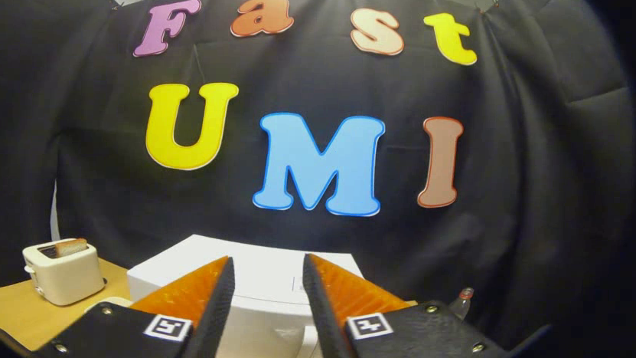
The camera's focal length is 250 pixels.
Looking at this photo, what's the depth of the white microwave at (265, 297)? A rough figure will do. Approximately 13 in.
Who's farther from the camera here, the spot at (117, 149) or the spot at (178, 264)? I think the spot at (117, 149).
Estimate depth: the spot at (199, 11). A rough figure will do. Estimated at 26 in.
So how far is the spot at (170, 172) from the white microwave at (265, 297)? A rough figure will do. About 20 in, straight-line.
